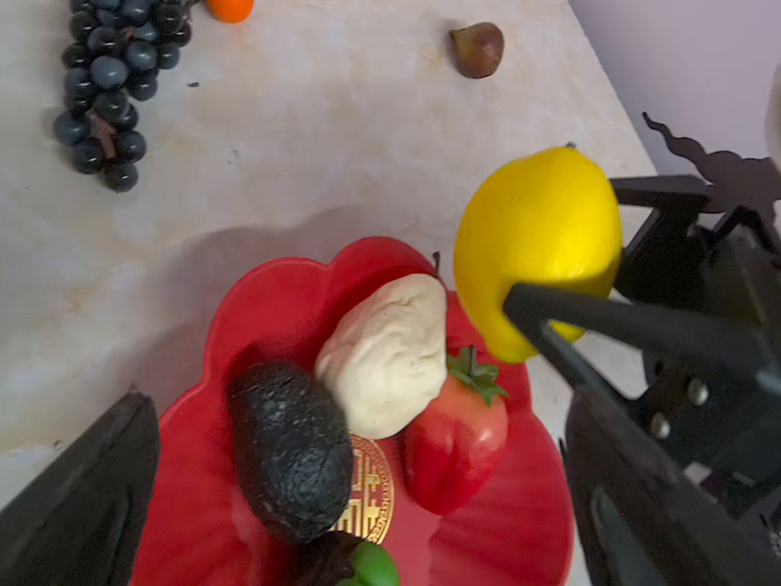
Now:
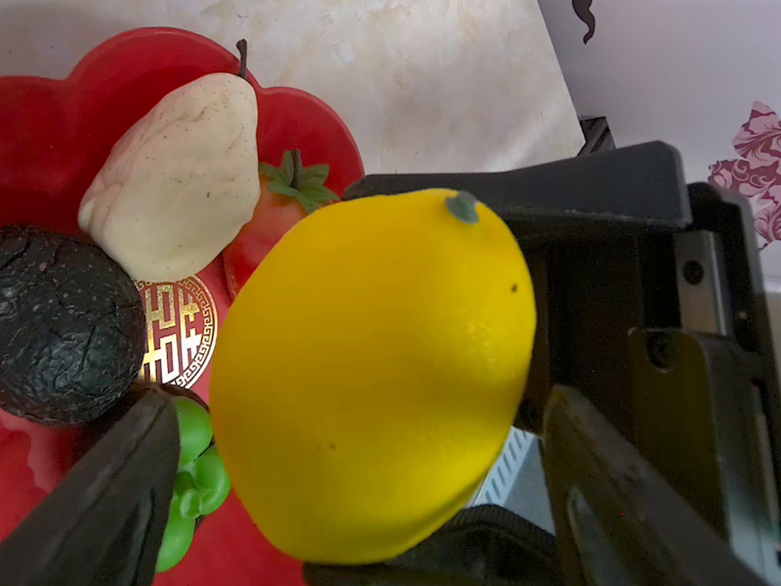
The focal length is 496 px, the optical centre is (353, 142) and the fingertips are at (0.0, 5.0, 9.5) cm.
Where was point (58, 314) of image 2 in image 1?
[308, 431]
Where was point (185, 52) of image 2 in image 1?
[399, 255]
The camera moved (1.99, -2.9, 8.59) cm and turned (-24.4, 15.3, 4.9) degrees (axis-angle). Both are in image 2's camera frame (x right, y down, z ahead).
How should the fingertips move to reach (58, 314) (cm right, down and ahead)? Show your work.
In image 1: (308, 431)
Lens distortion: small
Corrected for the turn = (308, 431) rotated by (24.4, -15.3, -4.9) degrees = (197, 207)
Parallax in x = 197 − 58 = 139 px
Pixels from centre = 197 − 353 = -156 px
Depth = (focal length × move right − pixels from centre × move ahead) ÷ parallax = (496 × 1.99 − (-156) × 8.59) ÷ 139 = (987.04 − (-1340.04)) ÷ 139 = 2327.08 ÷ 139 = 16.7 cm
Right of the camera ≈ -9.9 cm
Down from the camera ≈ 5.5 cm
From the fingertips = (right, down, depth) − fingertips = (-9.9, 5.5, 16.7) − (0.0, 5.0, 9.5) = (-9.9, 0.5, 7.2) cm
If I closed now, would that point be between the fingertips? no
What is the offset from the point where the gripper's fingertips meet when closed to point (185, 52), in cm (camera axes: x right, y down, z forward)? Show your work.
In image 1: (399, 255)
Lens distortion: small
Corrected for the turn = (399, 255) rotated by (24.4, -15.3, -4.9) degrees = (264, 41)
Parallax in x = 264 − 185 = 79 px
Pixels from centre = 264 − 353 = -89 px
Depth = (focal length × move right − pixels from centre × move ahead) ÷ parallax = (496 × 1.99 − (-89) × 8.59) ÷ 79 = (987.04 − (-764.51)) ÷ 79 = 1751.55 ÷ 79 = 22.2 cm
Right of the camera ≈ -7.5 cm
Down from the camera ≈ -3.8 cm
From the fingertips = (right, down, depth) − fingertips = (-7.5, -3.8, 22.2) − (0.0, 5.0, 9.5) = (-7.5, -8.8, 12.7) cm
If I closed now, would that point be between the fingertips? no
